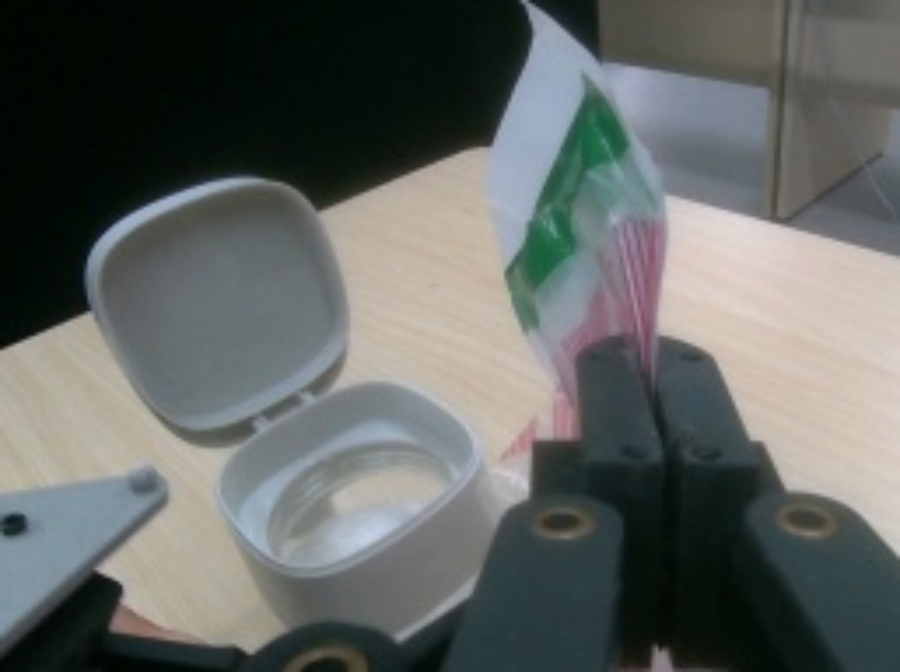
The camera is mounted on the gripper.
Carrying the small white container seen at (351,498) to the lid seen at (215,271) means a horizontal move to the left in the frame.
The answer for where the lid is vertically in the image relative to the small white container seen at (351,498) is up.
